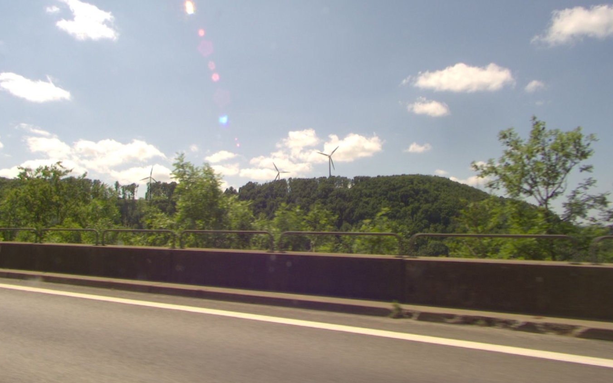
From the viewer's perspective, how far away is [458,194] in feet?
57.3

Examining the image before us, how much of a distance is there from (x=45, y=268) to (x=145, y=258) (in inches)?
143

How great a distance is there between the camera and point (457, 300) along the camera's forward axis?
283 inches

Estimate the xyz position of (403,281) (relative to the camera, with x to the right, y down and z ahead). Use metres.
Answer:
(1.58, 1.43, 7.54)

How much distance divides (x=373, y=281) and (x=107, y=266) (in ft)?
21.4

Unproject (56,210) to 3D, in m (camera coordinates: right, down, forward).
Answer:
(-17.26, 1.24, 29.07)

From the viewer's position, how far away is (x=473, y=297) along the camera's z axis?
712 cm

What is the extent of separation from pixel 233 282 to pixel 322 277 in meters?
1.90

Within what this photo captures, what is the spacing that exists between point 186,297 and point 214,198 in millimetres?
7473

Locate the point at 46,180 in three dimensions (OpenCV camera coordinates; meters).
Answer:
(-17.10, -0.73, 27.70)

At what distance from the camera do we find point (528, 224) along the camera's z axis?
62.7 feet

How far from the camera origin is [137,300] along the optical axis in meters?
8.15

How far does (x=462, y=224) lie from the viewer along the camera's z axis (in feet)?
57.4

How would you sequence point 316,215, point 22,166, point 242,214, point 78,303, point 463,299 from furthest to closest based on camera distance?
point 22,166, point 316,215, point 242,214, point 78,303, point 463,299

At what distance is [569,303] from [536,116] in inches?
655

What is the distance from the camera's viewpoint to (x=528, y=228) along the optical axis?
19071 mm

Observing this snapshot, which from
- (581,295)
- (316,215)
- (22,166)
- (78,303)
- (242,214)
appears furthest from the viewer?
(22,166)

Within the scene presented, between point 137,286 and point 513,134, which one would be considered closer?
point 137,286

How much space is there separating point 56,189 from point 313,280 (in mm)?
22681

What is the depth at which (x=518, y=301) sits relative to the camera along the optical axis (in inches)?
271

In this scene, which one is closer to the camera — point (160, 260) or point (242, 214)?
point (160, 260)

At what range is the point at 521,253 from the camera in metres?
16.9

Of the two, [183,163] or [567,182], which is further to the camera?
[567,182]
